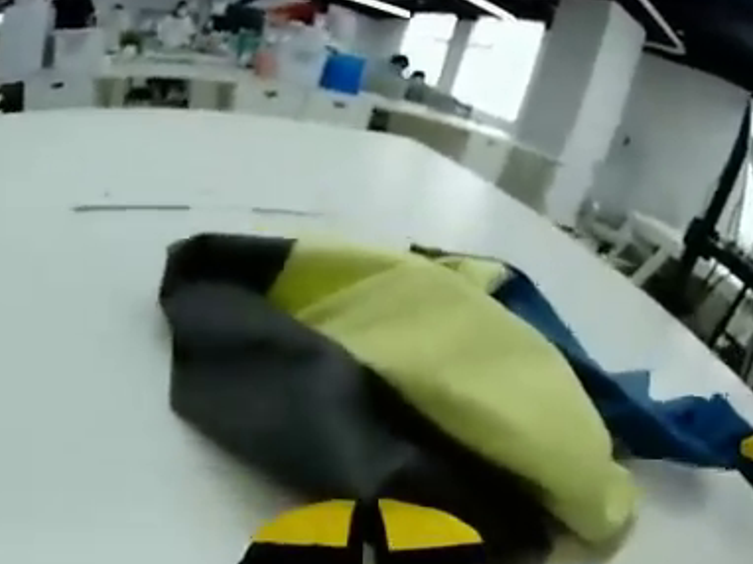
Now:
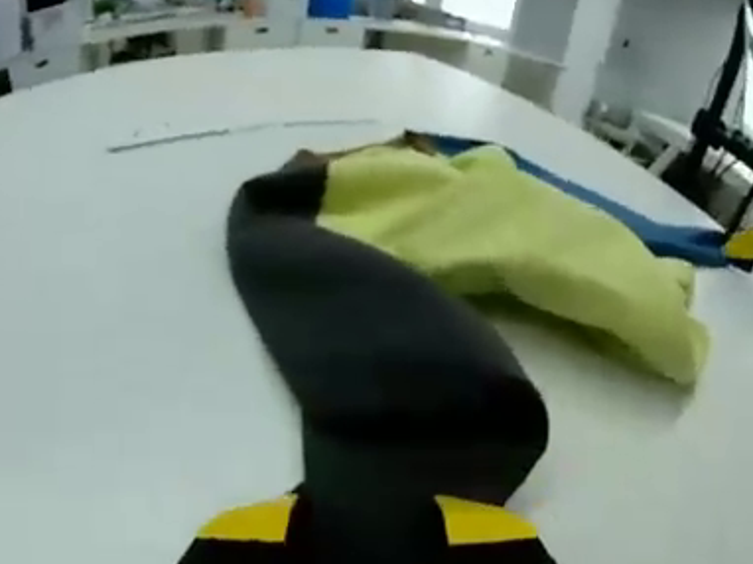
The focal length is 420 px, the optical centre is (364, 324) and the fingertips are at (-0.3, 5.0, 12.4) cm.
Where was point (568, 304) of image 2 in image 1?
[489, 442]
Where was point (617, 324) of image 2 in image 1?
[534, 471]
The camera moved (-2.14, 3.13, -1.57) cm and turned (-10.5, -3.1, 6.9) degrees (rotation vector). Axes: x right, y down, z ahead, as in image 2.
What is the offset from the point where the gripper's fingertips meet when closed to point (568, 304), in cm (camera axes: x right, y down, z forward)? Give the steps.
Same point in image 1: (489, 442)
Lens distortion: too large to triangulate
Depth ≈ 18.8 cm
Right of the camera ≈ 10.0 cm
Down from the camera ≈ -1.0 cm
From the fingertips = (right, down, depth) - fingertips = (10.0, -1.0, 18.8) - (-0.3, 5.0, 12.4) = (10.3, -6.0, 6.4) cm
Between the fingers? no
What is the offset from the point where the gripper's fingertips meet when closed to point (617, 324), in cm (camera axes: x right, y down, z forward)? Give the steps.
Same point in image 1: (534, 471)
Lens distortion: too large to triangulate
Depth ≈ 17.9 cm
Right of the camera ≈ 12.4 cm
Down from the camera ≈ 0.0 cm
From the fingertips = (right, down, depth) - fingertips = (12.4, 0.0, 17.9) - (-0.3, 5.0, 12.4) = (12.7, -5.0, 5.5) cm
Between the fingers? no
